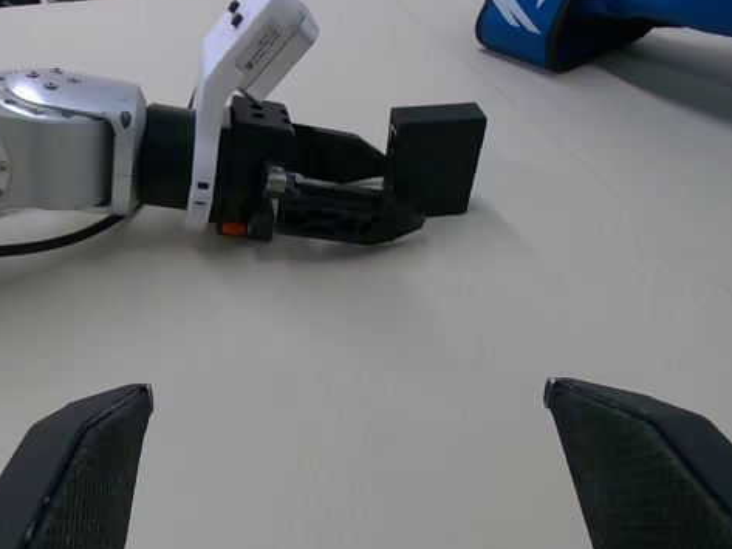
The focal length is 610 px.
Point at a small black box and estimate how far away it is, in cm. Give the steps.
Location: (437, 141)
Edge pixels: (437, 105), (437, 215)
Apparent size = 215 - 105 = 110 px
True size ≈ 5.6 cm
Distance from the camera = focal length × true size / apparent size = 610 × 5.6 / 110 = 31.1 cm
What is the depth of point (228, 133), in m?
0.270
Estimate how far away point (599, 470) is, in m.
0.088
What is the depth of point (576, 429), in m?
0.096
